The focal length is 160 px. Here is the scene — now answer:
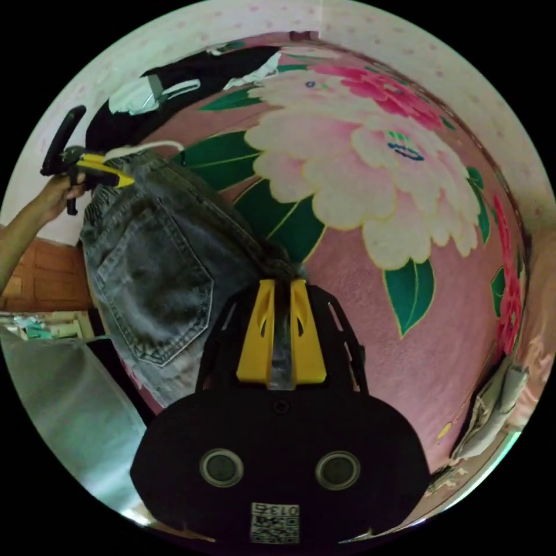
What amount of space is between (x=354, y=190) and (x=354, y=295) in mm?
152

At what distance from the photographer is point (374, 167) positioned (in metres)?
0.203

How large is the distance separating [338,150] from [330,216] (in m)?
0.140

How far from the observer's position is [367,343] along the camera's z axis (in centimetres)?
17.6

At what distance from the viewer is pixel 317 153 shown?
0.692 feet

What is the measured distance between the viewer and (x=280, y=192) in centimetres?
20.7

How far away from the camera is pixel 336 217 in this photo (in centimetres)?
19.8

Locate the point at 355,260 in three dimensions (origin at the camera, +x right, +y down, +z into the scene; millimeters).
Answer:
(95, -28, 190)

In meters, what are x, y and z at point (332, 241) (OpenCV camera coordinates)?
(0.066, -0.053, 0.195)

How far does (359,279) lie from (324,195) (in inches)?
4.91

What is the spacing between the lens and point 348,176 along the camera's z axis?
20.4 cm

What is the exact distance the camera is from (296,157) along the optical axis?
212 mm

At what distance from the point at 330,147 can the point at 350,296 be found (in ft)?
0.808

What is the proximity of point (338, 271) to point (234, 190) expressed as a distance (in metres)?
0.186

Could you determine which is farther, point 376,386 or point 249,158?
point 249,158

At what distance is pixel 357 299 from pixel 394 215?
14.4 centimetres

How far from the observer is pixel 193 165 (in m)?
0.221

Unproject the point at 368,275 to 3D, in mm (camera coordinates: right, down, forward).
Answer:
(112, -9, 187)

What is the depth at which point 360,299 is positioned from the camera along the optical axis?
7.23 inches

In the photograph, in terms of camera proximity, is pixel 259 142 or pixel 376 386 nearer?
pixel 376 386
